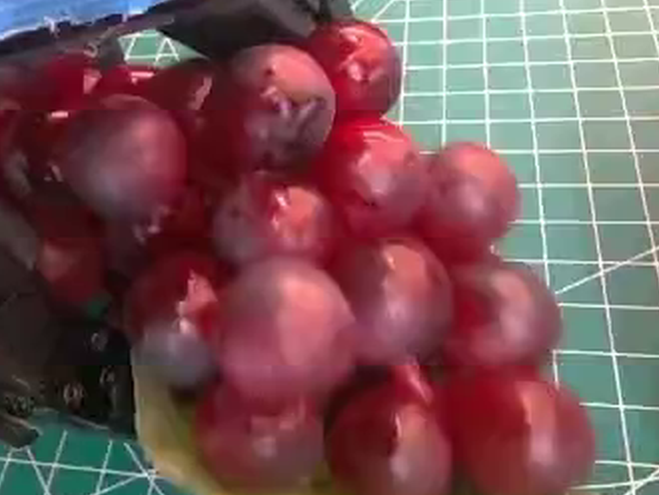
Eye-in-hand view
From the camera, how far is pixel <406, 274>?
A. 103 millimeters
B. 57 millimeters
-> A.
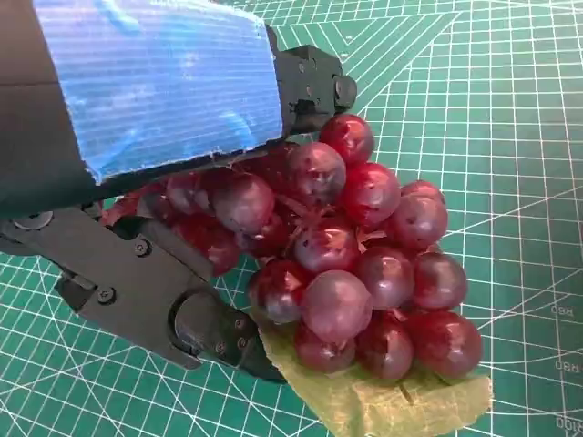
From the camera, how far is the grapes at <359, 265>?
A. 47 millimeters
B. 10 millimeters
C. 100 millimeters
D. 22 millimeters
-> C.
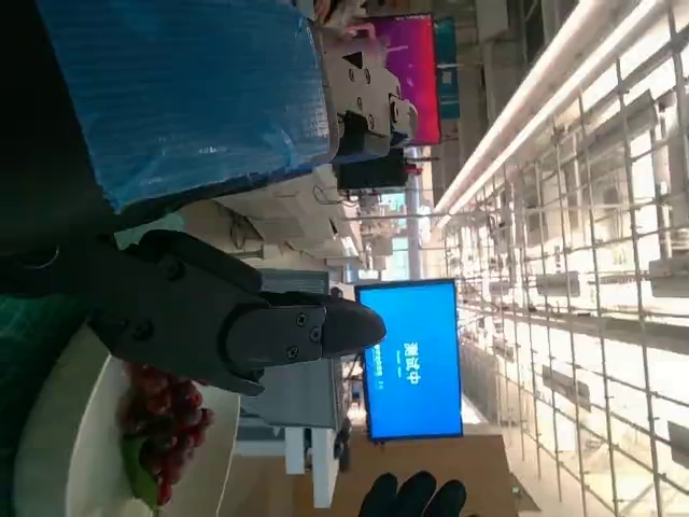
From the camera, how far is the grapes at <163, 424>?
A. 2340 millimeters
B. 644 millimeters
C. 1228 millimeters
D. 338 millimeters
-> D.
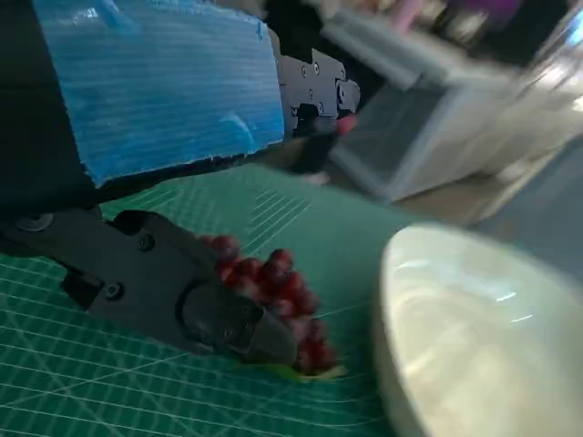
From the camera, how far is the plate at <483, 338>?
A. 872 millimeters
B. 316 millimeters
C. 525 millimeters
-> B.
